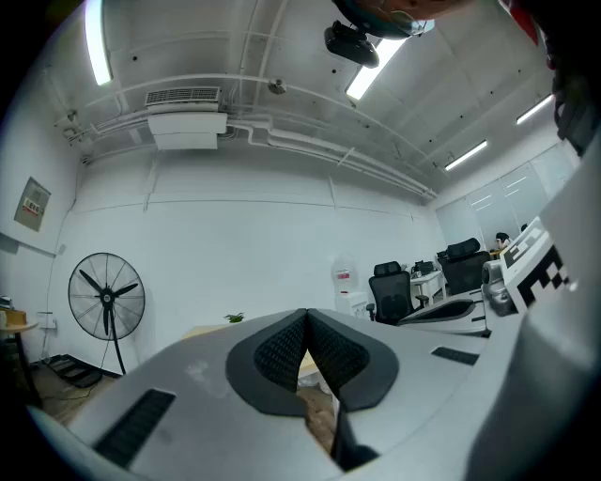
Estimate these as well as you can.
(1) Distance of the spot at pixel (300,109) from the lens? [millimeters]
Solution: I'd say 1775mm.
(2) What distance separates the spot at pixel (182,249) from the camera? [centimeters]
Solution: Looks like 119.8cm.
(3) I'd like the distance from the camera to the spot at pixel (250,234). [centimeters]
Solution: The spot at pixel (250,234) sits about 152.6cm away.
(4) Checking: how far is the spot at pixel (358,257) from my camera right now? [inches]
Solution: Approximately 79.4in.
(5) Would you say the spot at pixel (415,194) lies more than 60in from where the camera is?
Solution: yes
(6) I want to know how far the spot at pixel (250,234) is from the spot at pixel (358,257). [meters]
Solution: I'd say 1.523m.
